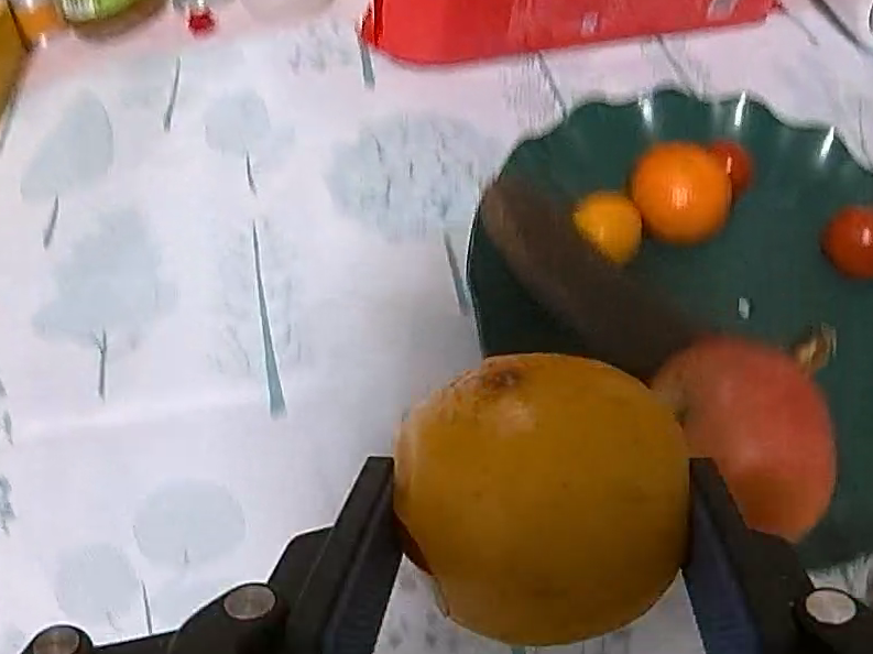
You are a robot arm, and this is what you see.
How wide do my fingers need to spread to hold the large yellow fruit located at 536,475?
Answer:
4.7cm
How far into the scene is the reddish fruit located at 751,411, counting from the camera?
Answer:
18.3cm
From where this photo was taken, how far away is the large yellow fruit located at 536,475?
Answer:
9.4cm
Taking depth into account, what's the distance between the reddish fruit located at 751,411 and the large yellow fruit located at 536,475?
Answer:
10.8cm
